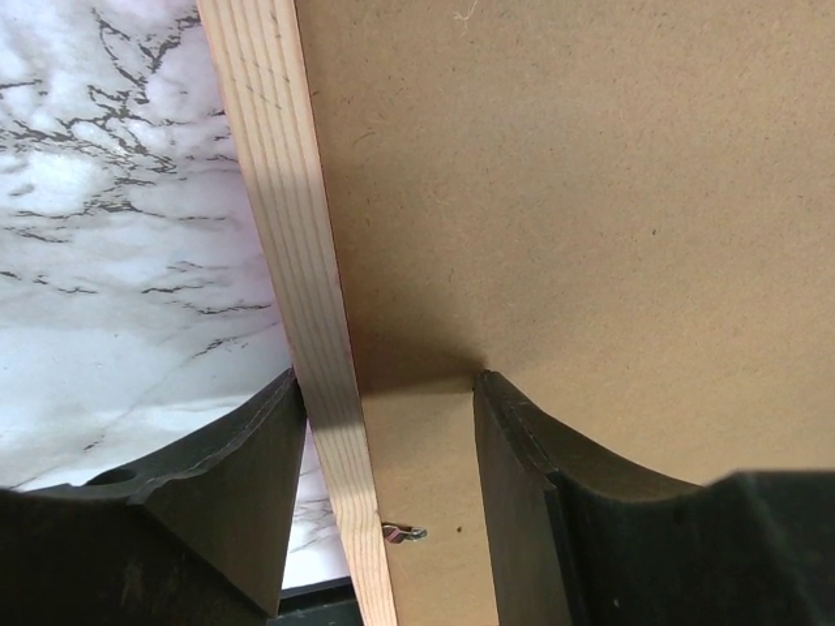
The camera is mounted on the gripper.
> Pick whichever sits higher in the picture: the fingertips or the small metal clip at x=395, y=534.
The fingertips.
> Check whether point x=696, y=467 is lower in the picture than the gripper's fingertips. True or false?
True.
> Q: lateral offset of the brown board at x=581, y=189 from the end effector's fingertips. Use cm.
4.6 cm right.
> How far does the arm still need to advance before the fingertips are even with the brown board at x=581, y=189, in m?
About 0.024 m.
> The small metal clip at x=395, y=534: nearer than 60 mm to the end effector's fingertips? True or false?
false
